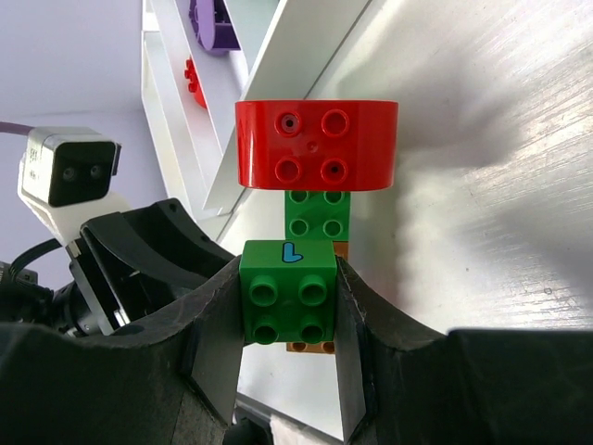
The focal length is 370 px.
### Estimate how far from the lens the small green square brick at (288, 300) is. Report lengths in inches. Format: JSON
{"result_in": 5.0}

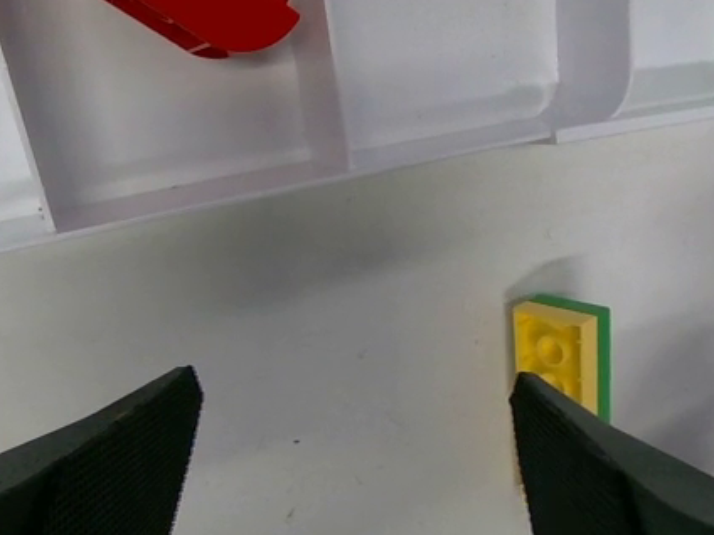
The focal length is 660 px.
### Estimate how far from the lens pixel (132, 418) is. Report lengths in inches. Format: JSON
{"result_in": 4.4}

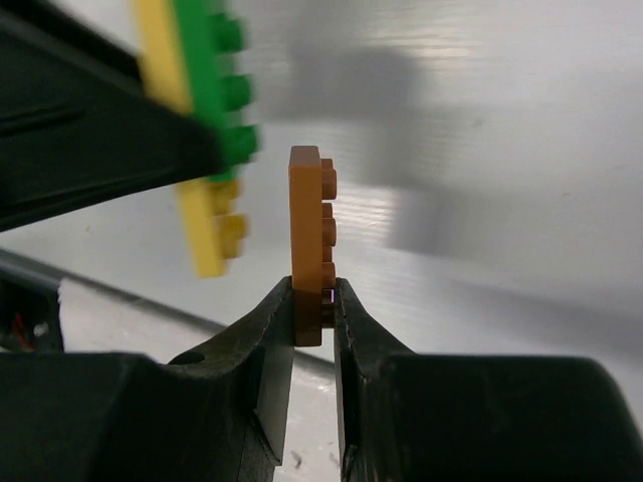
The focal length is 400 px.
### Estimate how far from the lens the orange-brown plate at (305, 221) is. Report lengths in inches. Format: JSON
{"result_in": 4.8}

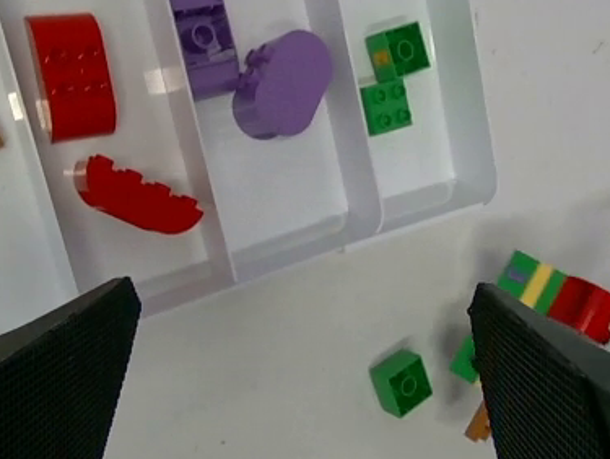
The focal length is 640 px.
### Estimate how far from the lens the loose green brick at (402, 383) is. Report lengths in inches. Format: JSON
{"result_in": 16.8}

